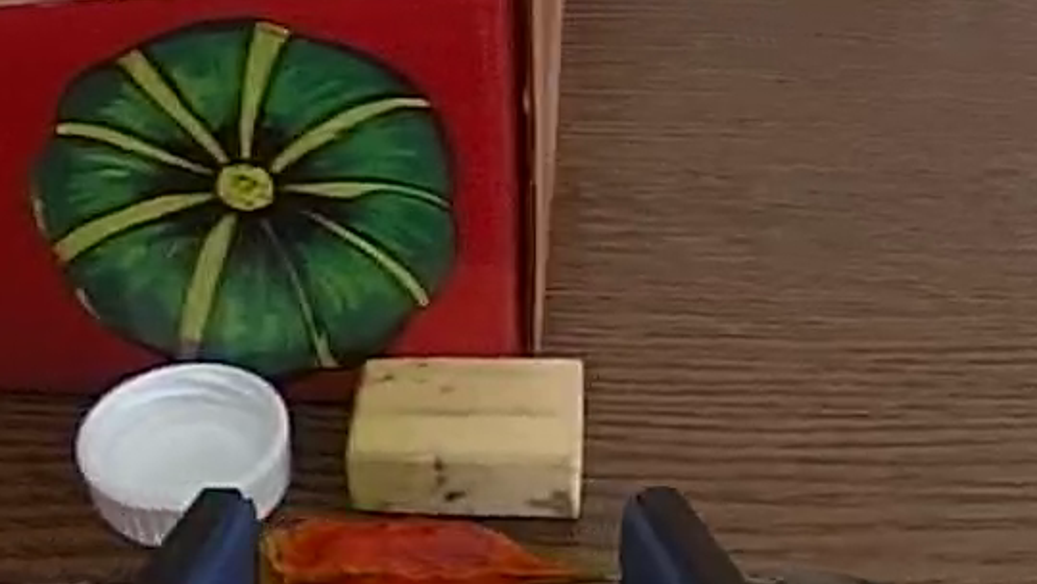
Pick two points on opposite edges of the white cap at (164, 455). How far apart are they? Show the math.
True size ≈ 3.0 cm
Edges: (83, 475), (288, 425)
Size in pixels = sqrt((288 - 83)^2 + (475 - 425)^2) = 211 px
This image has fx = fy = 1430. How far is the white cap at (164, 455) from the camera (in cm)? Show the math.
Distance = focal length * true size / size in pixels = 1430 * 3.0 / 211 = 20.3 cm
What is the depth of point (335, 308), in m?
0.200
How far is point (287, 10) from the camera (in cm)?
17.3
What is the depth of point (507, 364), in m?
0.200
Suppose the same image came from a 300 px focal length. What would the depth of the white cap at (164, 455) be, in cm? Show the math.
Distance = focal length * true size / size in pixels = 300 * 3.0 / 211 = 4.3 cm
